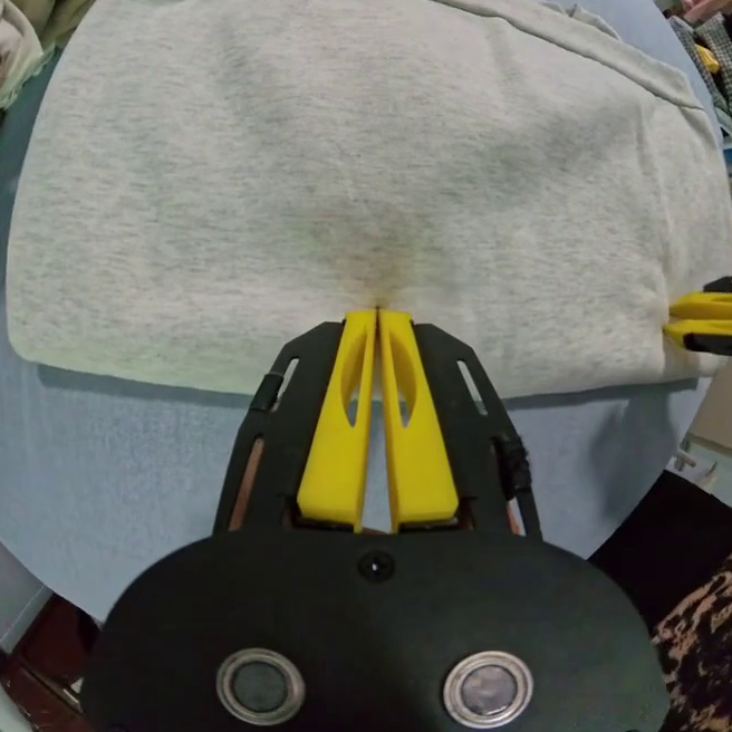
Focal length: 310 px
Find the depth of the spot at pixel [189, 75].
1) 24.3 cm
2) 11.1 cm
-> 2) 11.1 cm
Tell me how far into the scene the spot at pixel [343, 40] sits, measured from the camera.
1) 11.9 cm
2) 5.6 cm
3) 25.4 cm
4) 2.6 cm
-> 1) 11.9 cm
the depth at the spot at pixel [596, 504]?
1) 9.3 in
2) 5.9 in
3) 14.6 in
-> 1) 9.3 in
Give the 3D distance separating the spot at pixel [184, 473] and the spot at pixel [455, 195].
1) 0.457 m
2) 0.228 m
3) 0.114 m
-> 2) 0.228 m
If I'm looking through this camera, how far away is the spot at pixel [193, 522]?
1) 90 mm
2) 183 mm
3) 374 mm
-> 2) 183 mm
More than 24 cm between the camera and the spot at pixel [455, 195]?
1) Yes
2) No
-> 2) No
